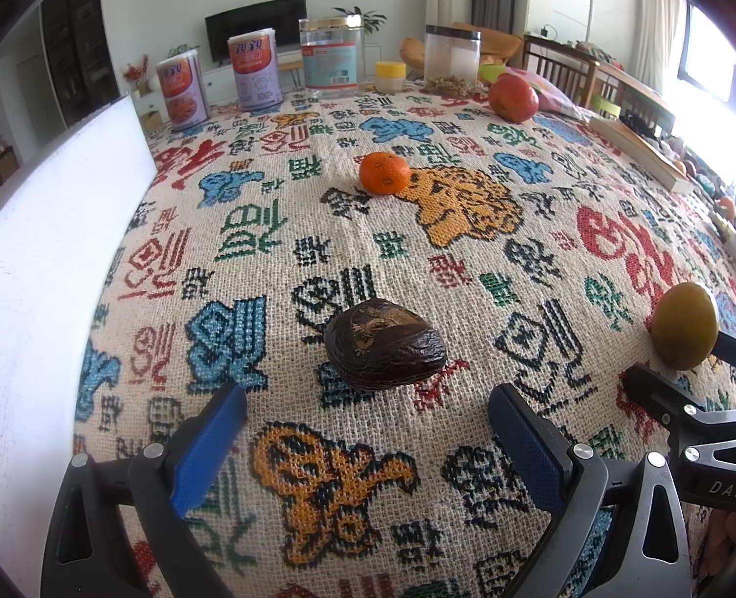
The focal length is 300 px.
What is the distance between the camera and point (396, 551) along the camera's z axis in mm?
76

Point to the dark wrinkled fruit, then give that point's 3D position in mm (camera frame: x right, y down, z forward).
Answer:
(385, 343), at (6, 14, 96)

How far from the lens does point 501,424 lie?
3.69 inches

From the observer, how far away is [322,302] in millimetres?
140

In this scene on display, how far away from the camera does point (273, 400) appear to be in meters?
0.111

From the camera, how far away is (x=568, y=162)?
0.249 metres

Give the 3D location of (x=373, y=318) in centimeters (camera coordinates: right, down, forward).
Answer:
(0.2, 0.7, 10.5)

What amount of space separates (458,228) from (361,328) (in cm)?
10.3

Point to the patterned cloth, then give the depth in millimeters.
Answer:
(319, 233), 170 millimeters

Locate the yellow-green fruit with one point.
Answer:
(686,326)

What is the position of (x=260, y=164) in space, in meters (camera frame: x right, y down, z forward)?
(-0.091, -0.115, 0.229)

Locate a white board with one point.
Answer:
(50,253)

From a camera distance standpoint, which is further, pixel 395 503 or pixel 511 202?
pixel 511 202

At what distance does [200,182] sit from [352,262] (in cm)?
17.3

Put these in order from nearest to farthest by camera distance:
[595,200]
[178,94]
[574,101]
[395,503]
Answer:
[395,503] < [595,200] < [178,94] < [574,101]

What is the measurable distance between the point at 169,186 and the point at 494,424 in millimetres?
304

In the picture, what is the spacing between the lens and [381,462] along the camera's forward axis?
0.317 ft

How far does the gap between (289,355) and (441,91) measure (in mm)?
438

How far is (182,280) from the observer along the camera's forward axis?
151mm

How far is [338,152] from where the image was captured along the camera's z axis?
9.21 inches

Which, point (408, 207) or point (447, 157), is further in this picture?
point (447, 157)
